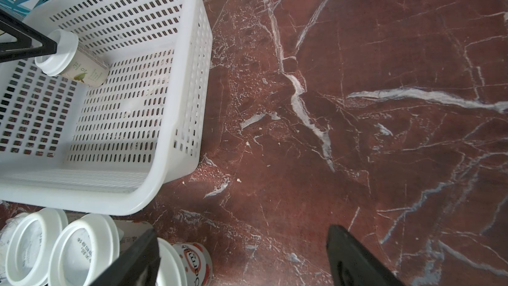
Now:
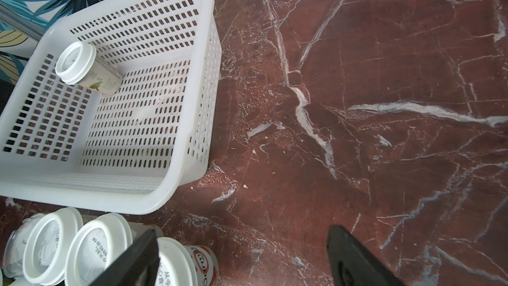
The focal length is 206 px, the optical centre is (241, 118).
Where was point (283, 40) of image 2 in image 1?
[277, 25]
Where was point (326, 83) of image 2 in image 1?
[323, 70]
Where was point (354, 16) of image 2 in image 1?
out of view
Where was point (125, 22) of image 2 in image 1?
[108, 8]
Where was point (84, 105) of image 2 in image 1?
[69, 98]
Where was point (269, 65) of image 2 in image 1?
[263, 51]
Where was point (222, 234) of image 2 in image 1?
[215, 231]
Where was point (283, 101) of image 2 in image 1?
[278, 90]
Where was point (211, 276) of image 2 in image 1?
[204, 274]
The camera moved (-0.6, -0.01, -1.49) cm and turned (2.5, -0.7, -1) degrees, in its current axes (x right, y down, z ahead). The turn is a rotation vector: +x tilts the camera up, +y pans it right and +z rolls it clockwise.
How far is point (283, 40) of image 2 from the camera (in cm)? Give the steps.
In image 1: (277, 25)
Lens distortion: small, but non-square pixels can throw off triangulation
Estimated depth ~ 29.7 cm
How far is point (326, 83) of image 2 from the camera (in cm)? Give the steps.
In image 1: (323, 70)
Lens distortion: small
Corrected for the turn = (323, 70) rotated by (-2.5, 0.7, 1) degrees = (326, 81)
Disparity in y = 81 - 83 = -2 px, too small to triangulate
Estimated depth ~ 25.1 cm
